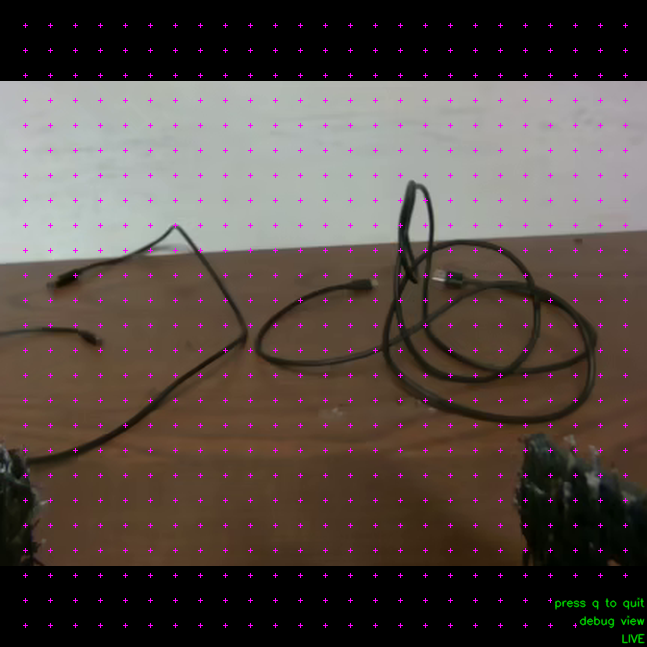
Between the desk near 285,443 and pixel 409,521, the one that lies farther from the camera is the desk near 285,443.
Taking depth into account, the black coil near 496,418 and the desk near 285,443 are 0.14 m apart.
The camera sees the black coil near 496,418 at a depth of 0.35 m.
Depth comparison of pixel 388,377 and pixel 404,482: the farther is pixel 388,377.
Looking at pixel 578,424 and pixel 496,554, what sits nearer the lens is pixel 496,554.
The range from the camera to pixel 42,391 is 0.38 m.
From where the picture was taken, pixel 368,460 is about 0.32 m away.
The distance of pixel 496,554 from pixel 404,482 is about 0.06 m.
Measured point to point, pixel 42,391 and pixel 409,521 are 0.30 m apart.
